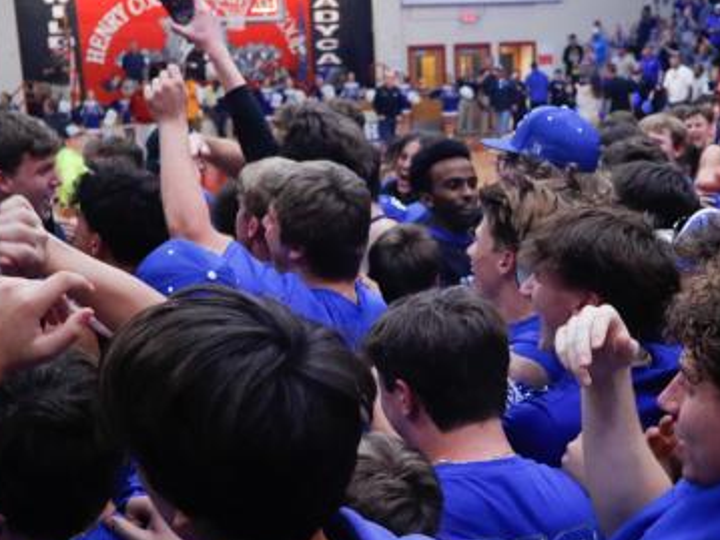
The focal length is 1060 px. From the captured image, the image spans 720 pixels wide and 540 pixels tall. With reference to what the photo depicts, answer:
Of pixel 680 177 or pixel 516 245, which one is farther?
pixel 680 177

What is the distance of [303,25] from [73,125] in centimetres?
538

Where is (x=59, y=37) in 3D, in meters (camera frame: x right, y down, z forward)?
(-5.40, -4.15, 20.02)

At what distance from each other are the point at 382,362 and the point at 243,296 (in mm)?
917

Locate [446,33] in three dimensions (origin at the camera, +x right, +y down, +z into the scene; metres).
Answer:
(1.75, -4.66, 21.58)

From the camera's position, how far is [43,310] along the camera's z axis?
1364 millimetres

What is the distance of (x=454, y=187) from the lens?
14.8 feet

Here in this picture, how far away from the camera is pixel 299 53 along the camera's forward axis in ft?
68.2

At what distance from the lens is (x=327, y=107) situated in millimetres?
5135

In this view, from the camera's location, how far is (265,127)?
14.7 ft

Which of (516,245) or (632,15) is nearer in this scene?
(516,245)

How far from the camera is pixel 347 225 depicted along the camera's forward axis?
3.09 metres

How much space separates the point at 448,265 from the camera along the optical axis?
4261mm

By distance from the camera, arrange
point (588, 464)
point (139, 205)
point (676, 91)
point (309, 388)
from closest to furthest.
point (309, 388) → point (588, 464) → point (139, 205) → point (676, 91)

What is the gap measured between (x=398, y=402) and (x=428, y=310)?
0.66 feet

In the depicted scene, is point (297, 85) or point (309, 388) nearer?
point (309, 388)

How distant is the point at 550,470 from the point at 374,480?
0.46m

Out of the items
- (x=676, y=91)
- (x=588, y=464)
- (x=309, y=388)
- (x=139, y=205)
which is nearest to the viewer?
(x=309, y=388)

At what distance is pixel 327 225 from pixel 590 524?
1382mm

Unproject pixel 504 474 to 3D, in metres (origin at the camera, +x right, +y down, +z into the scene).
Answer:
(0.28, 0.39, 1.99)

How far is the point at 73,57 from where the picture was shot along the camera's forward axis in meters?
19.9

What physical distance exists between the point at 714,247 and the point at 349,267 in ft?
3.57

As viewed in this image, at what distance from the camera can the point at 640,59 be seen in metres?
20.7
